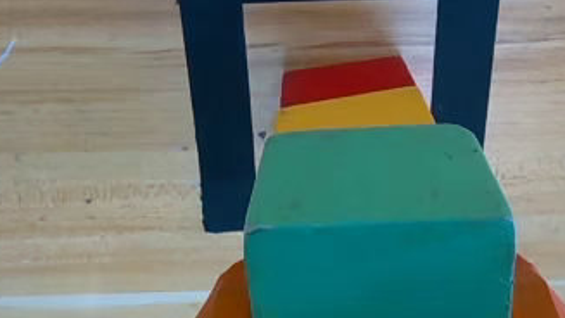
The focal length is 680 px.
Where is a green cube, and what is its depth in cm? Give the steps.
Pixel: (380, 273)
Edges: (249, 281), (513, 271)
Apparent span = sqrt((513 - 249)^2 + (281 - 271)^2) = 264 px
Physical span: about 4.2 cm
Depth = focal length * physical span / apparent span = 680 * 4.2 / 264 = 10.8 cm
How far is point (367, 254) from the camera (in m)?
0.106
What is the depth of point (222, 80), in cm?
22.7
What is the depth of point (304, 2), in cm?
21.5
